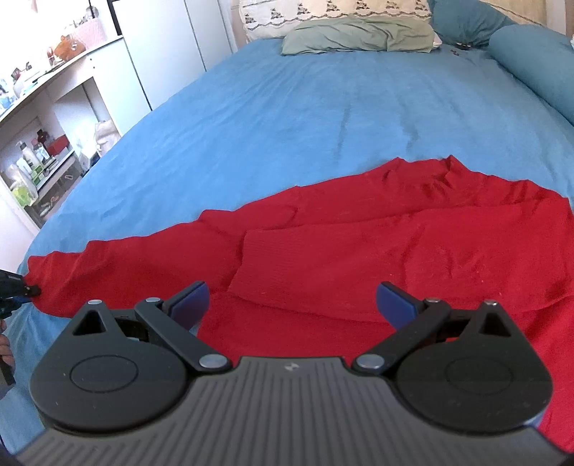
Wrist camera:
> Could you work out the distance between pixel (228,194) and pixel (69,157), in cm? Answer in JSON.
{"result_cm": 89.1}
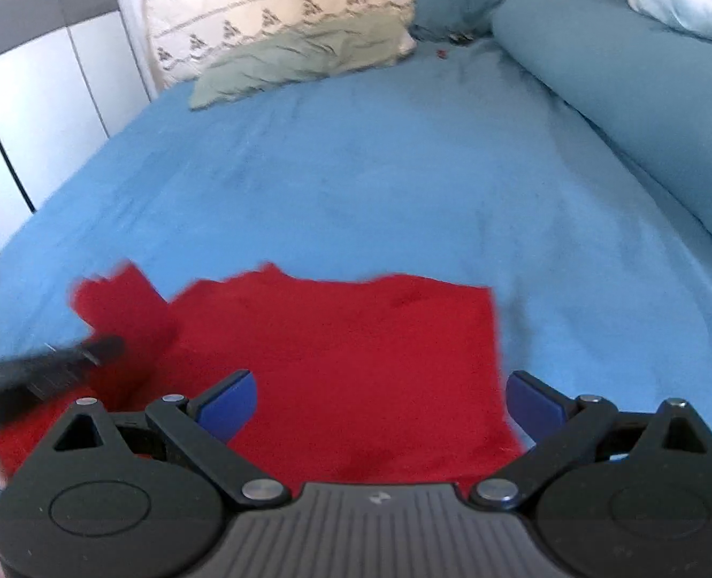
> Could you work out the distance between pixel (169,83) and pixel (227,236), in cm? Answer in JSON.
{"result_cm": 127.1}
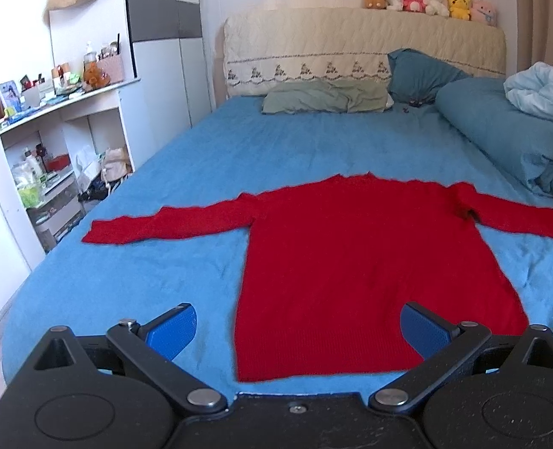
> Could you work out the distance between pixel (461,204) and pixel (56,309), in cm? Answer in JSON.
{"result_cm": 56.5}
